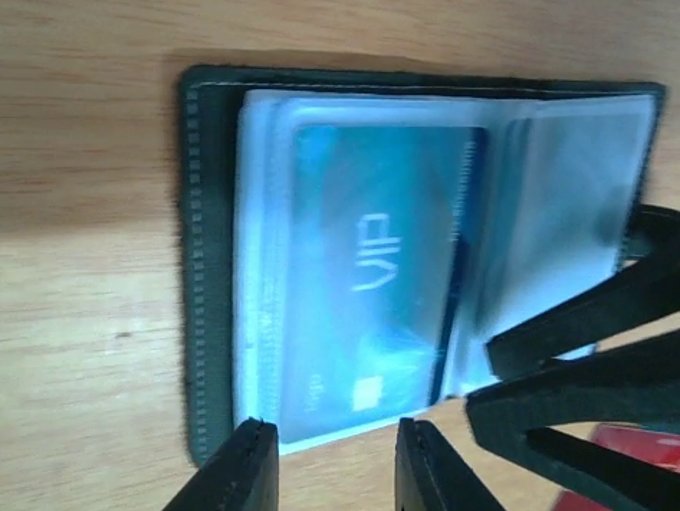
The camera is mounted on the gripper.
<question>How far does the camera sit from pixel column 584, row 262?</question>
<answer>7.3 inches.</answer>
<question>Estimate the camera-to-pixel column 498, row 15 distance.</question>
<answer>5.7 inches.</answer>
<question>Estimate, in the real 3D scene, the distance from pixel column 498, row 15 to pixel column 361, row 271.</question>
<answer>3.0 inches.</answer>
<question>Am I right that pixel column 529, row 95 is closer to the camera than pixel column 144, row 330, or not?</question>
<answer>No.</answer>
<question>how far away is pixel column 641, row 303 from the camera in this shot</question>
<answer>5.5 inches.</answer>
